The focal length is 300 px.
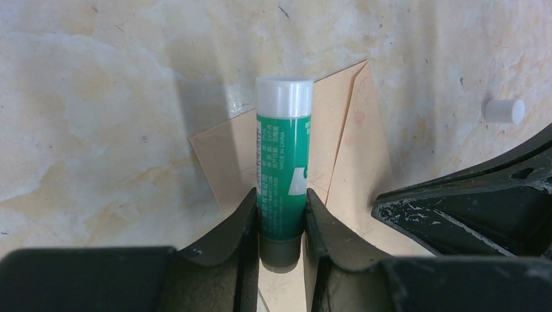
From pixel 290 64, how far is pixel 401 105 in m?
0.087

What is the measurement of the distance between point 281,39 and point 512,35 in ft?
0.742

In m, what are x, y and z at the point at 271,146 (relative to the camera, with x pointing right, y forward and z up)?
(-0.001, 0.102, 0.003)

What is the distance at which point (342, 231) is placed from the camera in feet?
0.313

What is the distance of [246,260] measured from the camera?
0.277ft

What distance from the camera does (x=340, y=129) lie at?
17.3 cm

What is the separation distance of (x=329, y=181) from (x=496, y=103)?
0.172 m

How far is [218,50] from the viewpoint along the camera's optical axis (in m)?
0.135

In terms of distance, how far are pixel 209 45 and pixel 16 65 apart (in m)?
0.069

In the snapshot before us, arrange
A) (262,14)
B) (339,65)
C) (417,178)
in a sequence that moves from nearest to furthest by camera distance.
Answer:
(262,14)
(339,65)
(417,178)

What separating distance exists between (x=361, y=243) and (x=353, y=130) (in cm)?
10.3

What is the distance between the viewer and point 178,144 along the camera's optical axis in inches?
5.22

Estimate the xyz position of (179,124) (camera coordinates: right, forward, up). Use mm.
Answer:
(-42, 132, 14)

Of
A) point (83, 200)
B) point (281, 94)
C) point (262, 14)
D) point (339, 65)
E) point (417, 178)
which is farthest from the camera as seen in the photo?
point (417, 178)

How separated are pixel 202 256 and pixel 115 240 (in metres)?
0.074

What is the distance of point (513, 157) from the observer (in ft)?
0.498

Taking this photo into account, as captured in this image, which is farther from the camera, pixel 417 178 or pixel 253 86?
pixel 417 178

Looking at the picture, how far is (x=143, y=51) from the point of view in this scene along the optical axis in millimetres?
121

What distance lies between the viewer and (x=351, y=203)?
0.185m

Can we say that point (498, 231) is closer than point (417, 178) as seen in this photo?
Yes

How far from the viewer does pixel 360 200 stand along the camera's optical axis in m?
0.188

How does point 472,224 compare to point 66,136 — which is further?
point 472,224

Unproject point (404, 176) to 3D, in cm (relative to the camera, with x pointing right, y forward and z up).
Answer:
(8.9, 20.7, -1.4)
